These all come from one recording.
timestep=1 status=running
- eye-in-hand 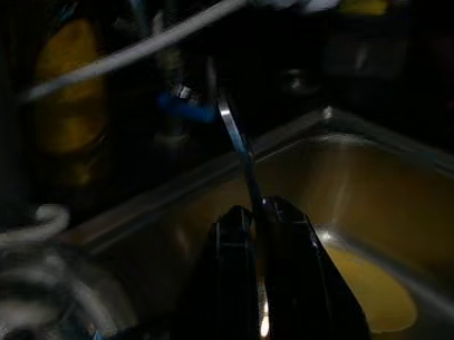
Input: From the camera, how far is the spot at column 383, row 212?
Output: 64.1 centimeters
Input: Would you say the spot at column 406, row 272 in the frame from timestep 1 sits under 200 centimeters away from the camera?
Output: yes
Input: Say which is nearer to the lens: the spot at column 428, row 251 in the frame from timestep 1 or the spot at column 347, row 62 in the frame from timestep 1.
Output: the spot at column 428, row 251 in the frame from timestep 1
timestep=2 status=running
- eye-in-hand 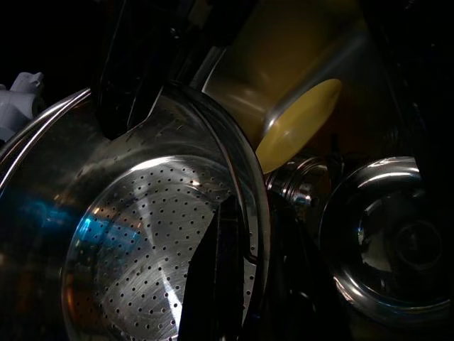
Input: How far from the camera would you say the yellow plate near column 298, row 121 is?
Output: 54.0 centimeters
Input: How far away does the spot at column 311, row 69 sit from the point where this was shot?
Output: 52.7 centimeters
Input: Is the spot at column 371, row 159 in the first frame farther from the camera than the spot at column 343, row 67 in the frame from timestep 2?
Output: yes
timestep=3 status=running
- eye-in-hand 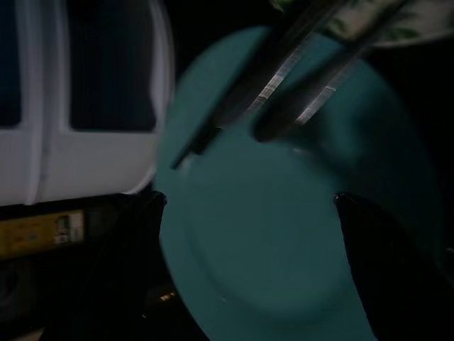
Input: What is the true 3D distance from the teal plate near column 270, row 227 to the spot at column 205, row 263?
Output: 7.5 centimeters
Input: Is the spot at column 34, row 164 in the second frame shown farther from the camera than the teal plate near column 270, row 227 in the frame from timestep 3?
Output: no
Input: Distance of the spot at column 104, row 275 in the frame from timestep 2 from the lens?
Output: 16.0 centimeters
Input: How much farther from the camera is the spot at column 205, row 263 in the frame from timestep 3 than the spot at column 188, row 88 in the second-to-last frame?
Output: 11.6 centimeters
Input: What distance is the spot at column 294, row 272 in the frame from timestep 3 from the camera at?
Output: 16.5 centimeters
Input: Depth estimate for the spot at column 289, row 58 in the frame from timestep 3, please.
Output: 14.7 centimeters
